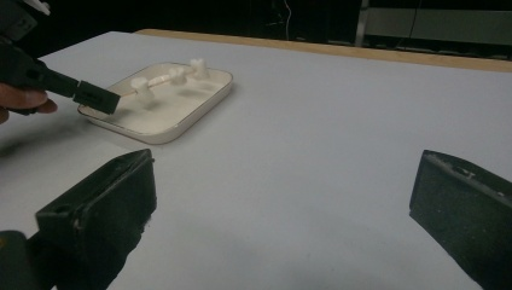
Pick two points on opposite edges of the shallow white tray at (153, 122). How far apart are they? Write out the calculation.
Real span: about 15.6 cm
Opposite edges: (110, 129), (220, 71)
Span in the image = sqrt((220 - 110)^2 + (129 - 71)^2) = 124 px
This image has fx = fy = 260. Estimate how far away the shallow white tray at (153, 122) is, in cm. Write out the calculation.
Distance from the camera = focal length * real span / span in the image = 260 * 15.6 / 124 = 32.7 cm
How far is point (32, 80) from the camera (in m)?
0.241
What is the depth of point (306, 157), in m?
0.236
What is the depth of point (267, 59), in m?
0.419
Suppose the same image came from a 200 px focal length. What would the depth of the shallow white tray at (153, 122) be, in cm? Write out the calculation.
Distance from the camera = focal length * real span / span in the image = 200 * 15.6 / 124 = 25.2 cm
